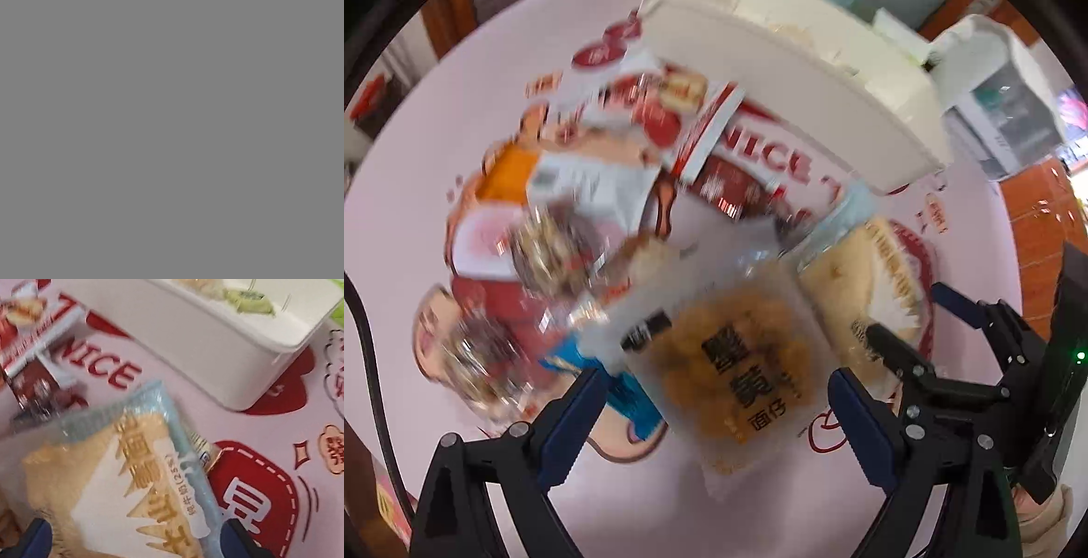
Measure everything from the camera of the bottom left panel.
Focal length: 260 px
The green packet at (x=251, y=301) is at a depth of 0.307 m.
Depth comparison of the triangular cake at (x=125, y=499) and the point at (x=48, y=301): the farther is the point at (x=48, y=301).
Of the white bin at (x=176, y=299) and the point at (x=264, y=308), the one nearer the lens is the white bin at (x=176, y=299).
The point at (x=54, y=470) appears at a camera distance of 0.134 m.
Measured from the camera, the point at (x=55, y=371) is 0.196 m away.
